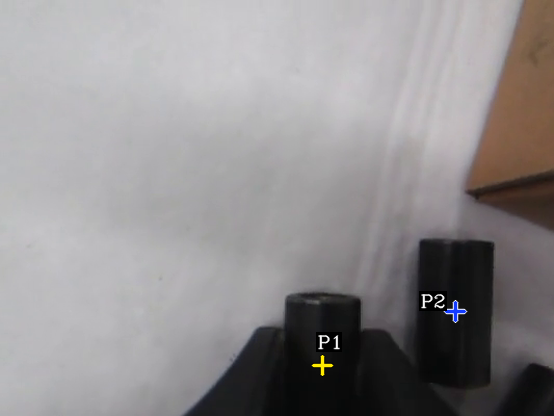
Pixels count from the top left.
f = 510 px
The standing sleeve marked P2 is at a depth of 11.8 centimetres.
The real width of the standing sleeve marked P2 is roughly 1.7 centimetres.
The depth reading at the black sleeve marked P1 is 10.9 centimetres.
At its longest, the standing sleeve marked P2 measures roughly 3.3 centimetres.
